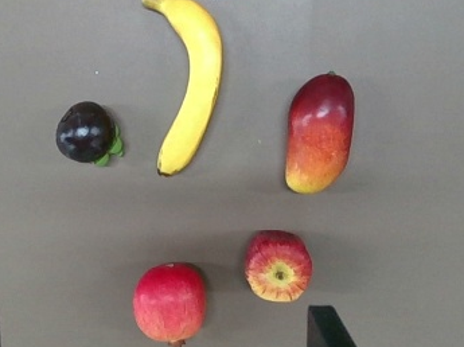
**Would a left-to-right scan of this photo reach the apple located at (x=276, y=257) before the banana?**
no

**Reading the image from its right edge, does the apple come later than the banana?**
no

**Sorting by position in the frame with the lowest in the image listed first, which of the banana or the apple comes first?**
the apple

